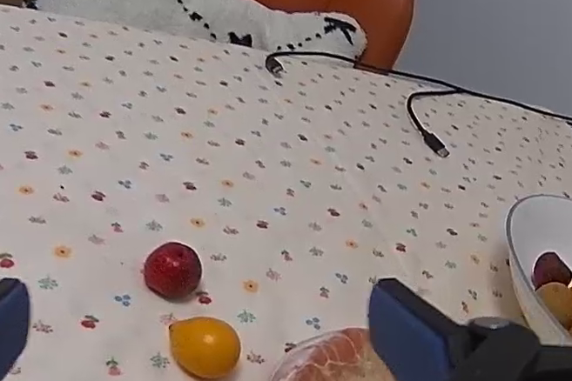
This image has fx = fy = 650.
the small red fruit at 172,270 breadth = 26 millimeters.
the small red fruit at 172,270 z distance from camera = 280 millimeters.
